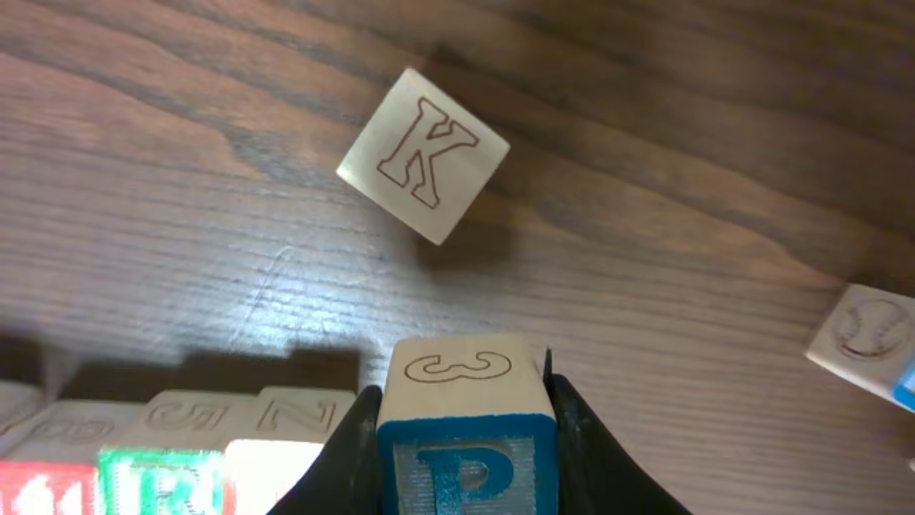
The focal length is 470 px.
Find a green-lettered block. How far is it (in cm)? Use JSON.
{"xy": [160, 481], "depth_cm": 11.6}
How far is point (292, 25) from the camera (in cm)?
12.7
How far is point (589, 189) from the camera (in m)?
0.144
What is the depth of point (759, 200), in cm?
15.0
